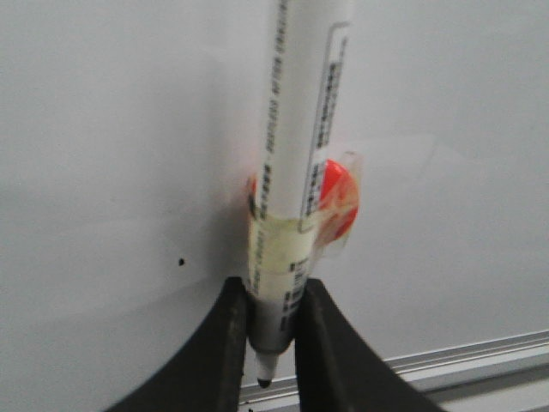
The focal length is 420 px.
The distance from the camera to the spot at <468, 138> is 5.1 inches.
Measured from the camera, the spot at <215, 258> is 5.0 inches away.
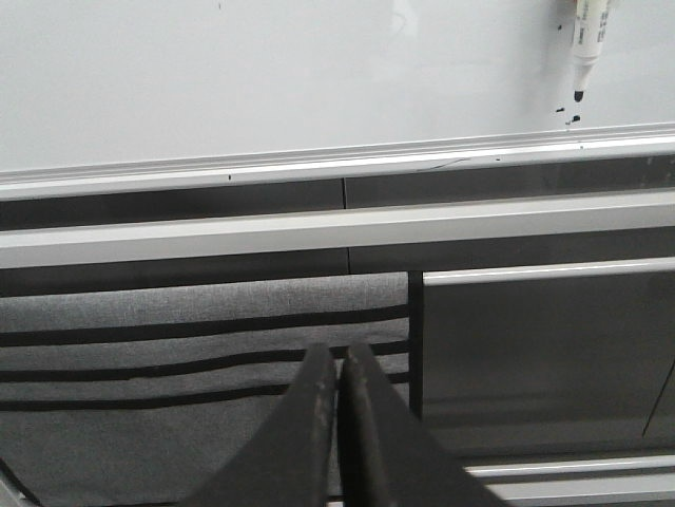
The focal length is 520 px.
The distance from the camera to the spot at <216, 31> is 10.7 inches.
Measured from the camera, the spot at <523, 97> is 11.8 inches away.
